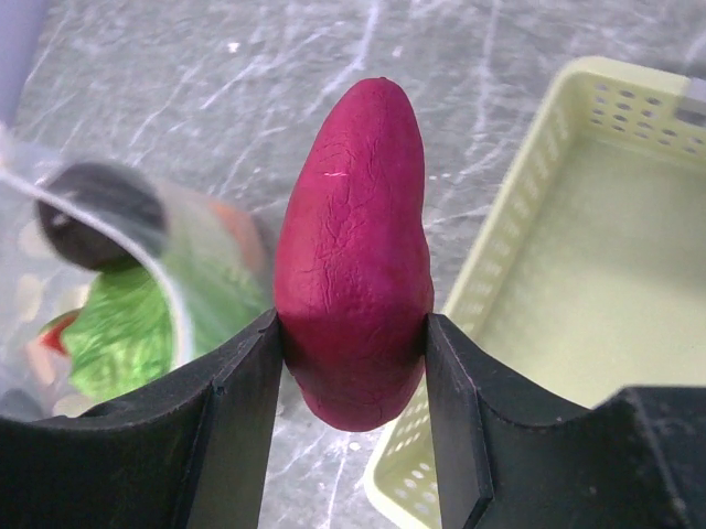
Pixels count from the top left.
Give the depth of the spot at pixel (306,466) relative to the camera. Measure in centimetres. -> I'd say 40.9 centimetres.
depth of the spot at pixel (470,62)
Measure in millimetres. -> 377 millimetres or so.
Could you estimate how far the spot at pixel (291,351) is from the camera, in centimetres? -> The camera is 13.9 centimetres from the spot at pixel (291,351).
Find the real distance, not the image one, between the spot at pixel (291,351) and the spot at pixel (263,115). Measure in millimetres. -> It's about 371 millimetres.
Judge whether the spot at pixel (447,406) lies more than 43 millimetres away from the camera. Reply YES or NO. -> YES
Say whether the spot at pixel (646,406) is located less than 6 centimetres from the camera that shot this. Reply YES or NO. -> YES
